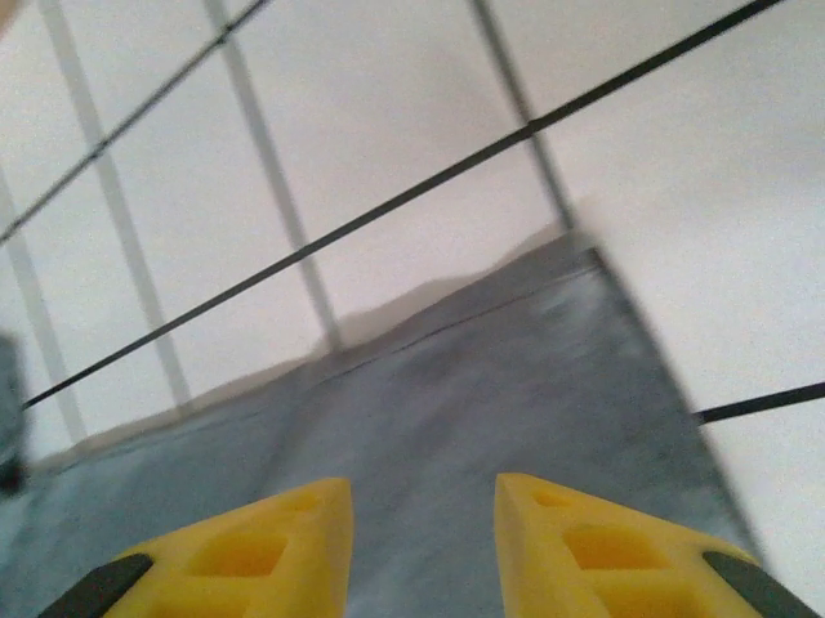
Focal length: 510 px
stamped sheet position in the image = No stamped sheet visible.
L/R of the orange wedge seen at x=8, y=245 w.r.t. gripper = Not in the image.
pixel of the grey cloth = x=489, y=412
